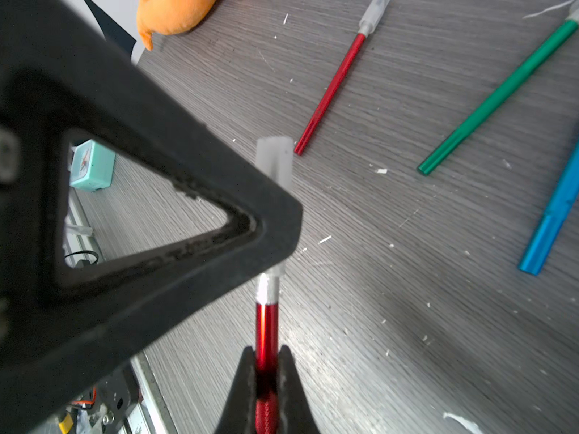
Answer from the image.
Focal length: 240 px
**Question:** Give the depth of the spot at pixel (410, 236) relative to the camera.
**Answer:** 0.154 metres, roughly.

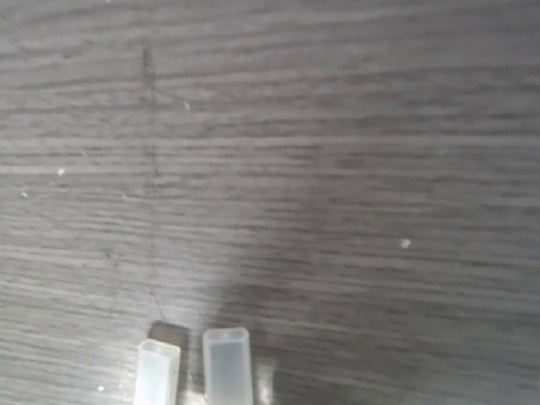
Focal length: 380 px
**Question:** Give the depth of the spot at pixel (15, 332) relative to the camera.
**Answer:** 0.111 metres, roughly.

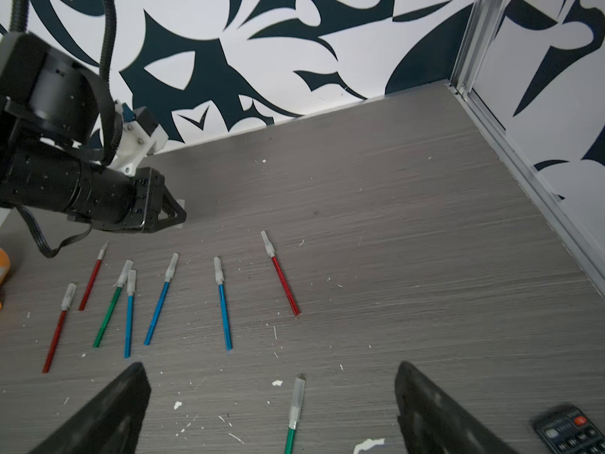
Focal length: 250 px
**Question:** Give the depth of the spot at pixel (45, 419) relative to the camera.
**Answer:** 0.329 metres, roughly.

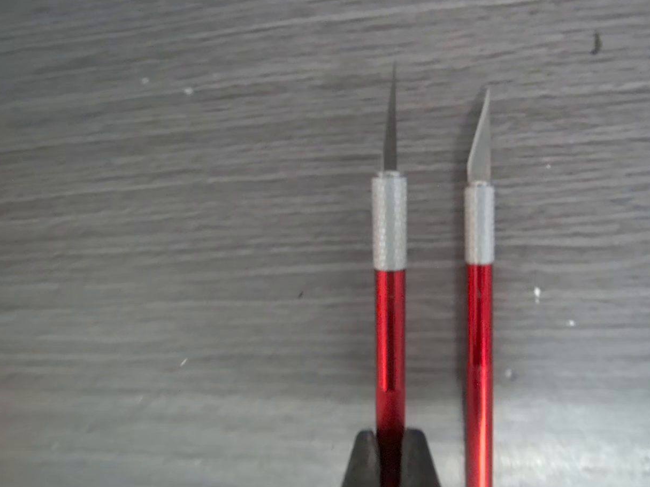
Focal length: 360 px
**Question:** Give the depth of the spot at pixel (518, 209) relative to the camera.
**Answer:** 0.092 metres, roughly.

